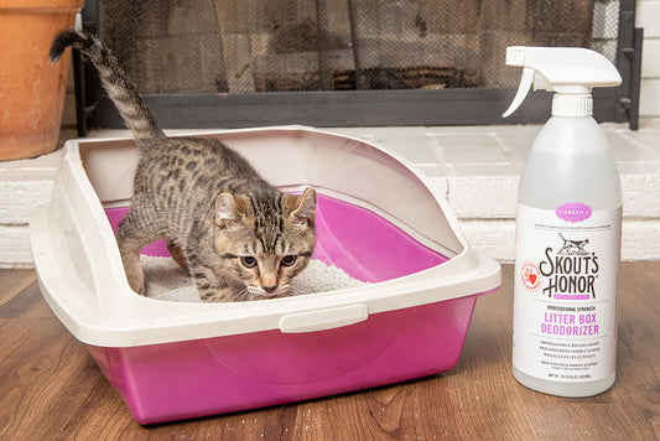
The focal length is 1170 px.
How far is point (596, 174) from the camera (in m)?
0.960
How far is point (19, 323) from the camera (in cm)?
123.6
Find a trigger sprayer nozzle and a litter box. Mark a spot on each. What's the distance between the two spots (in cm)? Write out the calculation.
Trigger sprayer nozzle: at (561, 76), depth ≈ 96.5 cm
Litter box: at (268, 331), depth ≈ 95.1 cm
Gap across the image ≈ 32.0 cm
Depth gap = 96.5 - 95.1 = 1.4 cm
Total distance = sqrt(gap across the image^2 + depth gap^2) = sqrt(32.0^2 + 1.4^2) = 32.0 cm
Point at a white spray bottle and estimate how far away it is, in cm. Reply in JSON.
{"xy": [566, 231], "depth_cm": 96.4}
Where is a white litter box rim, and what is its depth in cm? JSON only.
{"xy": [227, 316], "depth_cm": 93.3}
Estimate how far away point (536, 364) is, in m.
1.008
